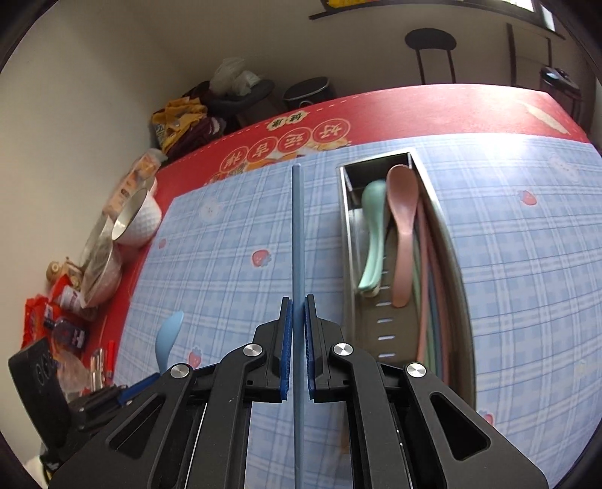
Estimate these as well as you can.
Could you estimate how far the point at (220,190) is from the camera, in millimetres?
416 millimetres.
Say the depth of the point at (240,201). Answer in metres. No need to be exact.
I'd estimate 0.37 metres.
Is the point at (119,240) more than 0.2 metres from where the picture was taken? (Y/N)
Y
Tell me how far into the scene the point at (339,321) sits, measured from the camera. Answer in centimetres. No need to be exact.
Estimated at 21 centimetres.
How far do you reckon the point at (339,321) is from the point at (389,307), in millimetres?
Close to 49 millimetres.
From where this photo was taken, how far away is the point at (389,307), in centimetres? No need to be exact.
About 19 centimetres.
